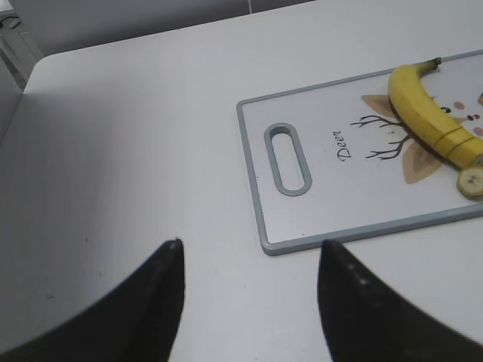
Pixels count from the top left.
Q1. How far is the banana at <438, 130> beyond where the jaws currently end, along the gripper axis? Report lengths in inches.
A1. 10.3 in

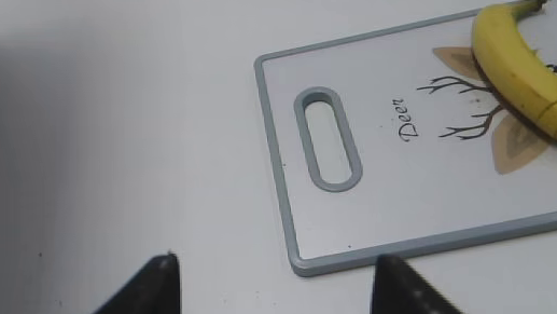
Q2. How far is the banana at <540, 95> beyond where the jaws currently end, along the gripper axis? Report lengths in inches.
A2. 10.4 in

